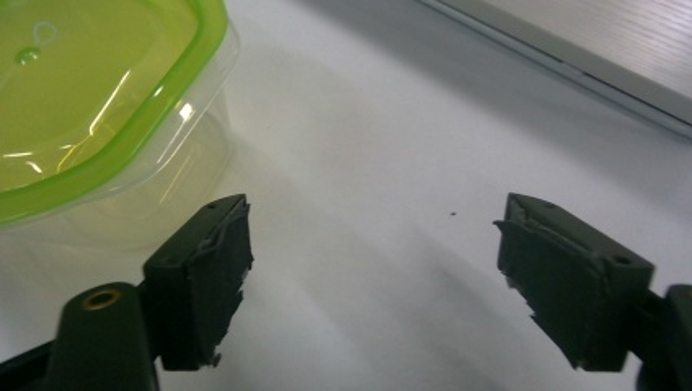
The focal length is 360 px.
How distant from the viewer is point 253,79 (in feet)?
0.556

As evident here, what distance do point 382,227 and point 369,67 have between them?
82 millimetres

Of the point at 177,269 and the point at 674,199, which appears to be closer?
the point at 177,269

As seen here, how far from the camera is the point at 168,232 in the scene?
136mm

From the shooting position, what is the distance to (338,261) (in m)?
0.128

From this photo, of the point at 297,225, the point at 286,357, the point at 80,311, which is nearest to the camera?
the point at 80,311

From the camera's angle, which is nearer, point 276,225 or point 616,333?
point 616,333

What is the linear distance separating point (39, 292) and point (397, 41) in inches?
7.23

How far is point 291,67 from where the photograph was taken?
0.565 feet

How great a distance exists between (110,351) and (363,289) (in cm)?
8.3

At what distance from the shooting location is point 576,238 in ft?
0.231

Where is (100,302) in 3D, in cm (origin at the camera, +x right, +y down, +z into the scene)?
(-4.3, 1.9, 6.2)

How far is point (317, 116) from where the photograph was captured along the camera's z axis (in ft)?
0.518

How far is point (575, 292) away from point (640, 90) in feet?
0.406

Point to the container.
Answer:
(88,114)

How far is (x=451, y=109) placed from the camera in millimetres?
156

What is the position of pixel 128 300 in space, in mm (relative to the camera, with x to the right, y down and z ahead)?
(-38, 18, 61)

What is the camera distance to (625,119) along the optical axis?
15.0 cm
